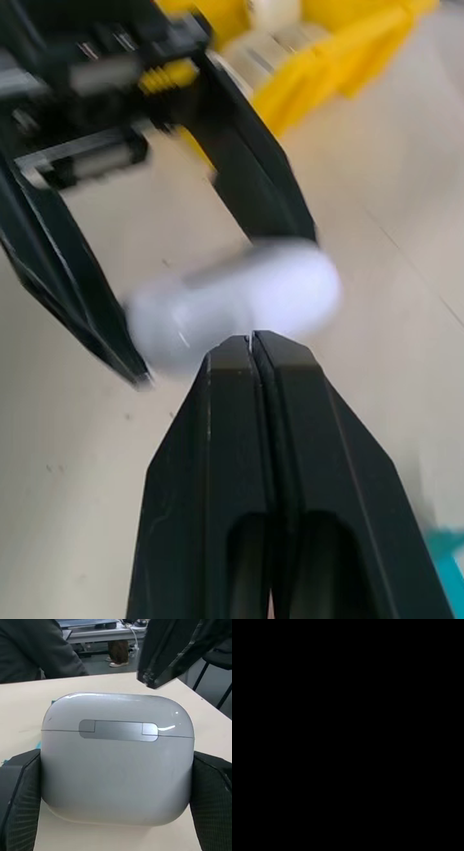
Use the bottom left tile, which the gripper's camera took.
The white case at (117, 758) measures 5.0 centimetres across.
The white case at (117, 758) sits 8.6 centimetres from the camera.
